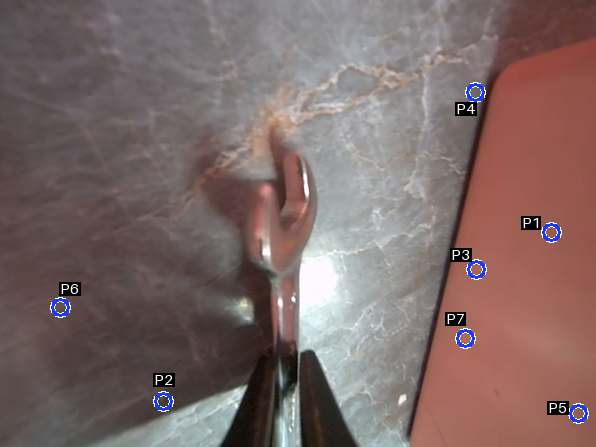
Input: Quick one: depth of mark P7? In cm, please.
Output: approximately 11.6 cm
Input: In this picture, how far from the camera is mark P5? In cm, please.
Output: approximately 8.2 cm
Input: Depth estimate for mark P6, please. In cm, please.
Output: approximately 6.1 cm
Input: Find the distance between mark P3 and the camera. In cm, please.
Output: approximately 10.8 cm
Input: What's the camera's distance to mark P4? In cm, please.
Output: approximately 10.6 cm
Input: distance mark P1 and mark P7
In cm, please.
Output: approximately 5.6 cm
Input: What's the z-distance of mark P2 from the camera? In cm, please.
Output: approximately 8.1 cm
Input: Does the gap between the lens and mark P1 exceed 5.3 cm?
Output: yes
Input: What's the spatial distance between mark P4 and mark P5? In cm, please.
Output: approximately 10.9 cm
